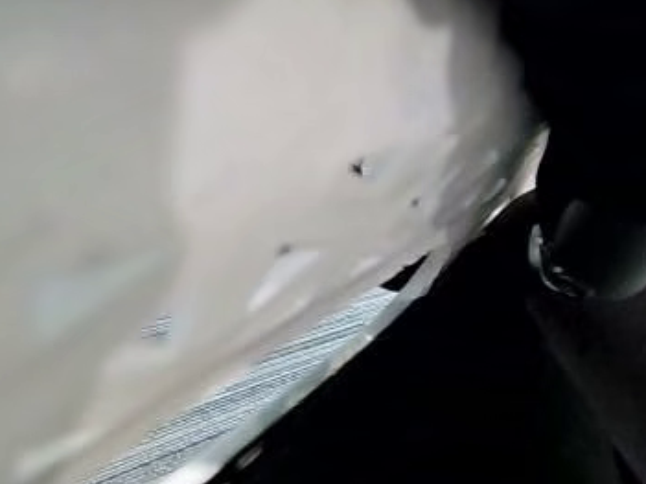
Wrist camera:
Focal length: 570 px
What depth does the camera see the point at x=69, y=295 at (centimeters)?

Approx. 5.6 centimeters.

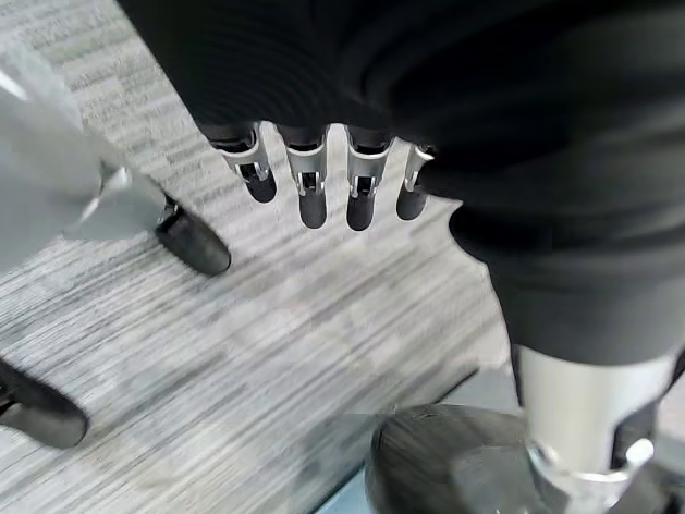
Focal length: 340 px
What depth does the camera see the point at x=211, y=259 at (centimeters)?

Approx. 51.1 centimeters.

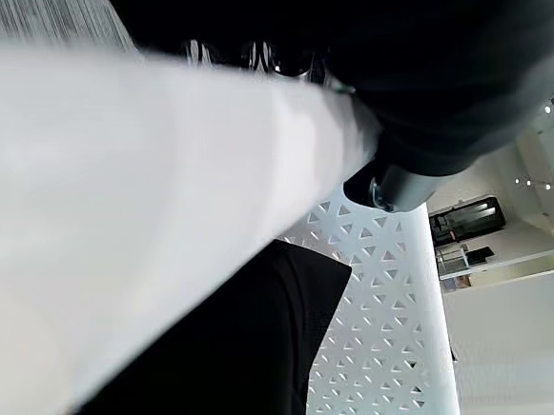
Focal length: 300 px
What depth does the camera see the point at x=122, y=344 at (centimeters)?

Approx. 6.2 centimeters.

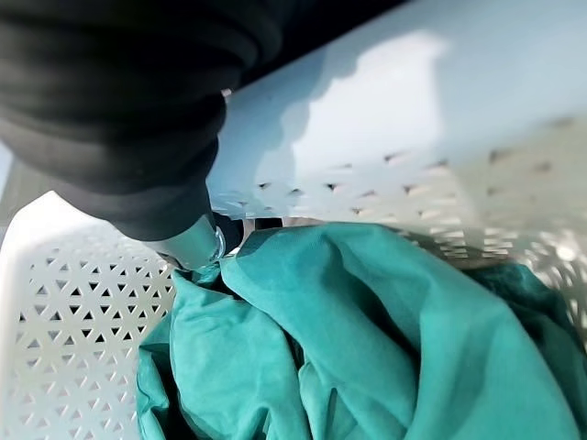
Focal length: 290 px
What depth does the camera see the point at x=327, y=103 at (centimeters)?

Approx. 6.3 centimeters.

